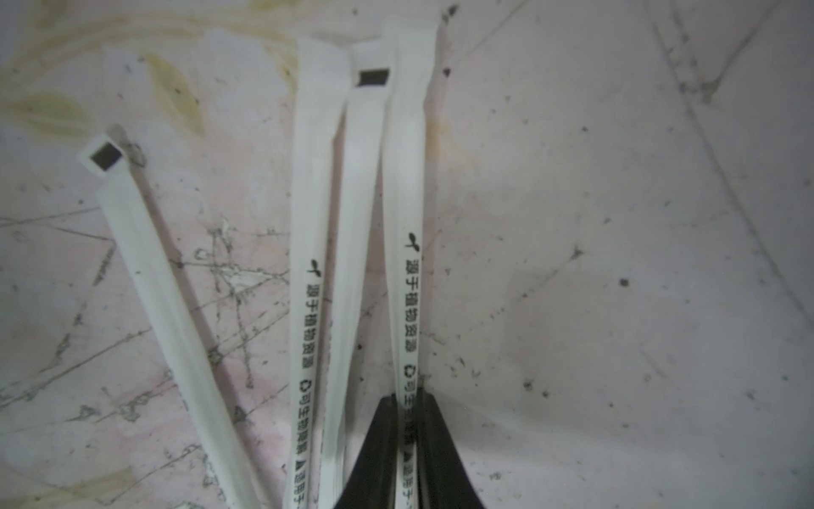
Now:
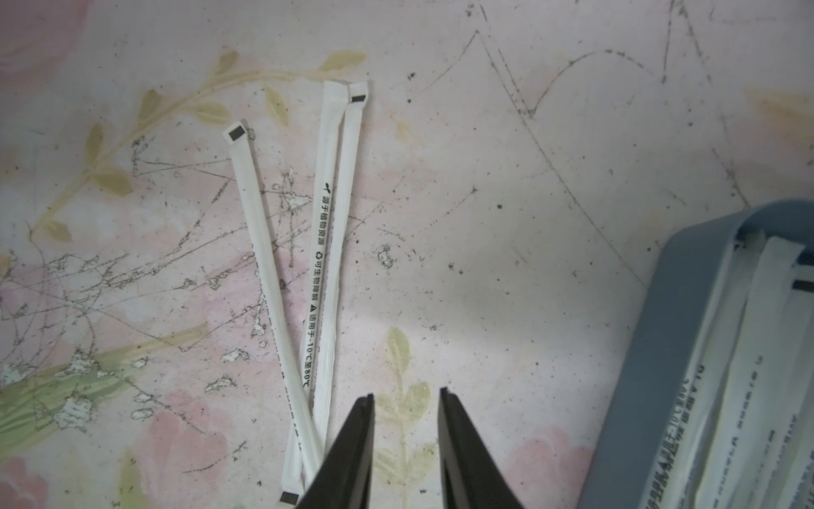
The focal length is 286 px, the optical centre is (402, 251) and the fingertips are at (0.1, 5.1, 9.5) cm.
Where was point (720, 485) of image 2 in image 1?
out of view
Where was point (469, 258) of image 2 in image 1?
[560, 372]
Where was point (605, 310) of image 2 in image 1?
[795, 451]
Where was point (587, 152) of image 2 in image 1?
[811, 173]
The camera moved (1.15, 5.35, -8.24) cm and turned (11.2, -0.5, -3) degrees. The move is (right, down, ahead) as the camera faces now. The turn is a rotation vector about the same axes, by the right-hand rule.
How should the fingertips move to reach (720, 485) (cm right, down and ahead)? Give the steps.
Same point in image 1: out of view, so can't triangulate
Estimated depth ≈ 14.1 cm
Right of the camera ≈ 15.7 cm
Down from the camera ≈ 10.8 cm
Offset = (right, down, depth) - fingertips = (15.7, 10.8, 14.1) - (0.1, 5.1, 9.5) = (15.6, 5.7, 4.6) cm
Between the fingers? no
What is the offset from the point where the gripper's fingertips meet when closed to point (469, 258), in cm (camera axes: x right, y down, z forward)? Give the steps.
Same point in image 1: (560, 372)
Lens distortion: small
Corrected for the turn = (560, 372) rotated by (-11.2, 0.5, 3) degrees = (573, 455)
Shift in y = 455 - 258 = 197 px
Pixels from centre = 455 - 251 = 204 px
Depth = (focal length * move down - pixels from centre * move ahead) / shift = (286 * 5.35 - 204 * (-8.24)) / 197 = (1530.1 - (-1680.96)) / 197 = 3211.06 / 197 = 16.3 cm
Right of the camera = (x - centre x) * depth / focal length = (469 - 402) * 16.3 / 286 = 3.8 cm
Down from the camera = (y - centre y) * depth / focal length = (258 - 251) * 16.3 / 286 = 0.4 cm
Offset = (right, down, depth) - fingertips = (3.8, 0.4, 16.3) - (0.1, 5.1, 9.5) = (3.7, -4.7, 6.8) cm
Between the fingers? no
